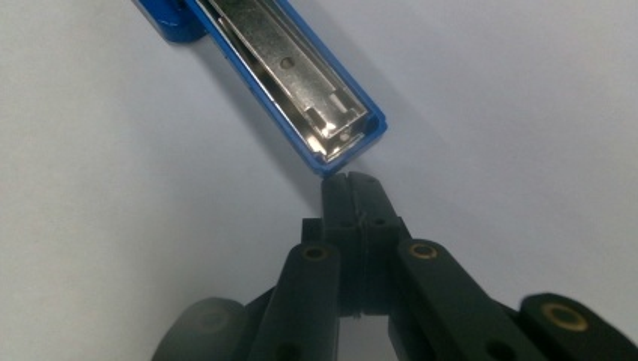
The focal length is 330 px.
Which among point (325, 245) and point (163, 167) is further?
point (163, 167)

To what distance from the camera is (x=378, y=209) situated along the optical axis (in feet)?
0.269

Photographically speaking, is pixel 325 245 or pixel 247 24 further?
pixel 247 24

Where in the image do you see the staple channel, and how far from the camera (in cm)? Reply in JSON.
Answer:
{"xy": [301, 83], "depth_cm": 9.4}

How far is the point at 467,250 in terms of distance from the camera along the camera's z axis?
11.6 cm

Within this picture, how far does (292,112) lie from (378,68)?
0.054 m

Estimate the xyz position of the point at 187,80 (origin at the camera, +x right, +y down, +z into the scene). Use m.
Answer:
(-0.052, -0.040, 0.130)

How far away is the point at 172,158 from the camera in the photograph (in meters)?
0.124

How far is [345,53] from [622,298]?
133 millimetres

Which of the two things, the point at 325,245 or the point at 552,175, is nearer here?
the point at 325,245

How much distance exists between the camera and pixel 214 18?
0.330 ft

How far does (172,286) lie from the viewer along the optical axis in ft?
0.376

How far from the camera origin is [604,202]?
0.119 metres

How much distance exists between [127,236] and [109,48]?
77mm

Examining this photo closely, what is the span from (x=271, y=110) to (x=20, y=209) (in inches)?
4.13

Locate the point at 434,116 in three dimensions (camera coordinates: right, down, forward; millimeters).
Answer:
(45, -25, 126)

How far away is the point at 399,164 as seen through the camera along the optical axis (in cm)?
12.2

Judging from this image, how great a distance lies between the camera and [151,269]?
0.380 ft
